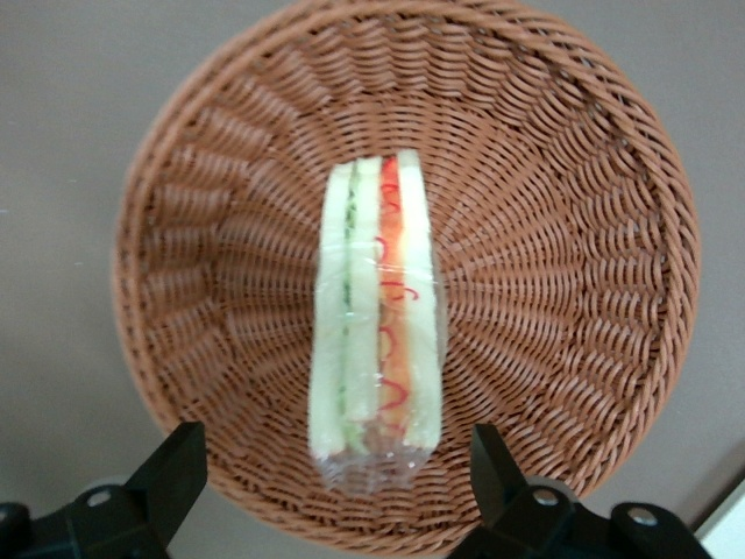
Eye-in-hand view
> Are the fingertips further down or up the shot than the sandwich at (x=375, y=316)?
down
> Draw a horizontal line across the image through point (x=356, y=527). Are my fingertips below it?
no
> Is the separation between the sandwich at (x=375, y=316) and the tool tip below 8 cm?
yes
